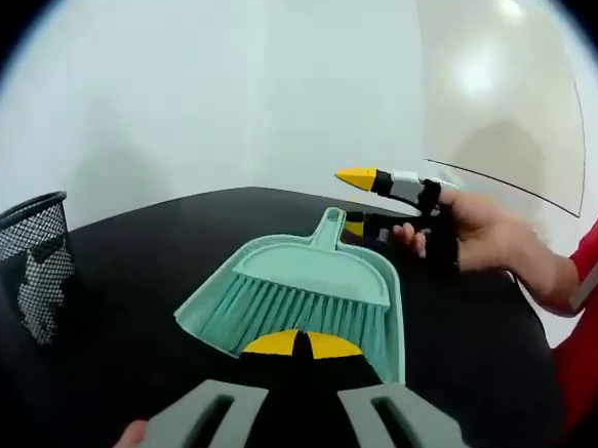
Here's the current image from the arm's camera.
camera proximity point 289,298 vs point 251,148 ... point 289,298
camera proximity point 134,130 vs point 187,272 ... point 187,272
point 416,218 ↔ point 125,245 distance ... 14.7 inches
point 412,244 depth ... 8.8 inches
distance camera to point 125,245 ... 8.6 inches
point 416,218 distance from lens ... 9.2 inches
